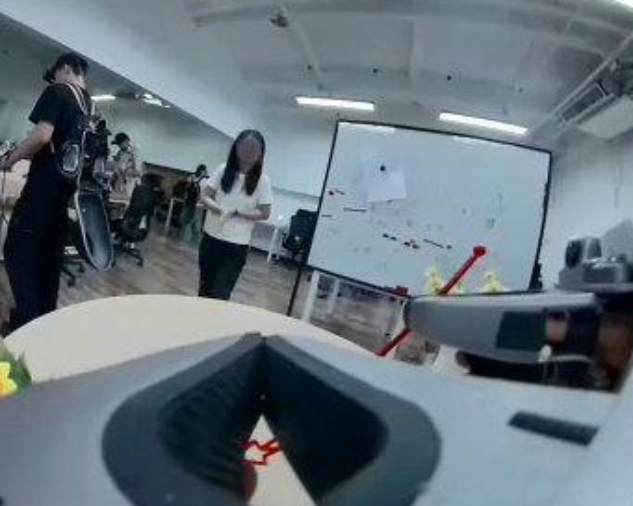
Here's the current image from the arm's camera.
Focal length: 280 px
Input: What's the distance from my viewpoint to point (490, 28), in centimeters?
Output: 222.1 centimeters
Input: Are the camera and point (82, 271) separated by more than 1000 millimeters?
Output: yes
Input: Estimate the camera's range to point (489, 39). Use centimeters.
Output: 239.3 centimeters
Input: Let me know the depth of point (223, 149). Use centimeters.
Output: 437.3 centimeters
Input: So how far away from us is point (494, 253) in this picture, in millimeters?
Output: 1311 millimeters
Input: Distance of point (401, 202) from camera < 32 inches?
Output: no
